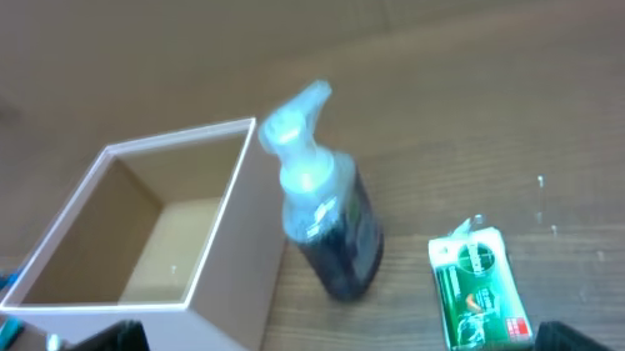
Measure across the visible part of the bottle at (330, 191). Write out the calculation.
True span ≈ 6.1 cm
Opposite edges: (282, 209), (361, 181)
Apparent span = √((361 − 282)² + (209 − 181)²) = 84 px
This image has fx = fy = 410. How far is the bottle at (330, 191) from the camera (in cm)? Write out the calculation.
Depth = focal length × true span ÷ apparent span = 410 × 6.1 ÷ 84 = 29.8 cm
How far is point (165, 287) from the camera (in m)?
0.418
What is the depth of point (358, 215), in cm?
30.0
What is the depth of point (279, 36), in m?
0.648
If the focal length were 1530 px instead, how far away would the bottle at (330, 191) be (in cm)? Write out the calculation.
Depth = focal length × true span ÷ apparent span = 1530 × 6.1 ÷ 84 = 111.1 cm
